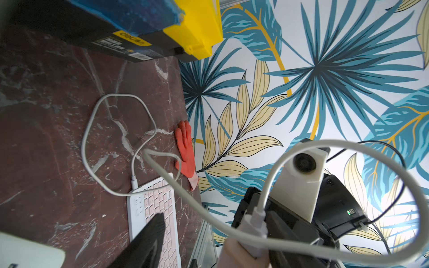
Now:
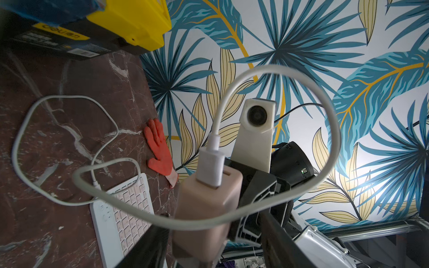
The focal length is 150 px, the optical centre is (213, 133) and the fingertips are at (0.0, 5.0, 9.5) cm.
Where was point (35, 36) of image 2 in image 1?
[111, 41]
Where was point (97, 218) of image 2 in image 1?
[132, 211]
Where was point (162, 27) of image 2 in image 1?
[216, 39]
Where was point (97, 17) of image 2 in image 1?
[171, 30]
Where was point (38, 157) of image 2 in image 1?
[94, 148]
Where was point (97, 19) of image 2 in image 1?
[170, 31]
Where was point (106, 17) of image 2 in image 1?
[179, 30]
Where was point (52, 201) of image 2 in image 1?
[103, 189]
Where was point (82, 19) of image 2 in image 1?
[158, 31]
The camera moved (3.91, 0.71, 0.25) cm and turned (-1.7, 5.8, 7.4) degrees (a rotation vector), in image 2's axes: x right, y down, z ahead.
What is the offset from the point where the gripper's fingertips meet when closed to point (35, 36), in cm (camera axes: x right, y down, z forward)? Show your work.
In image 1: (111, 41)
Lens distortion: small
Without the rotation = (111, 41) rotated by (1.7, -5.8, -7.4) degrees = (72, 43)
Disparity in x = 72 - 35 = 37 px
Pixels from centre = 72 - 213 = -141 px
Depth = (focal length × move right - pixels from centre × move ahead) / disparity = (150 × 3.91 - (-141) × 0.25) / 37 = (586.5 - (-35.25)) / 37 = 621.75 / 37 = 16.8 cm
Right of the camera ≈ -20.0 cm
Down from the camera ≈ -10.2 cm
Offset = (right, down, depth) - fingertips = (-20.0, -10.2, 16.8) - (0.0, 5.0, 9.5) = (-20.0, -15.2, 7.3) cm
Between the fingers? no
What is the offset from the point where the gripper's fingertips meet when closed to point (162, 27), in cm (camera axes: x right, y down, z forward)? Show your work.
In image 1: (216, 39)
Lens distortion: small
Without the rotation = (216, 39) rotated by (1.7, -5.8, -7.4) degrees = (188, 33)
Disparity in x = 188 - 162 = 26 px
Pixels from centre = 188 - 213 = -25 px
Depth = (focal length × move right - pixels from centre × move ahead) / disparity = (150 × 3.91 - (-25) × 0.25) / 26 = (586.5 - (-6.25)) / 26 = 592.75 / 26 = 22.8 cm
Right of the camera ≈ -7.8 cm
Down from the camera ≈ -15.1 cm
Offset = (right, down, depth) - fingertips = (-7.8, -15.1, 22.8) - (0.0, 5.0, 9.5) = (-7.8, -20.1, 13.3) cm
Between the fingers? no
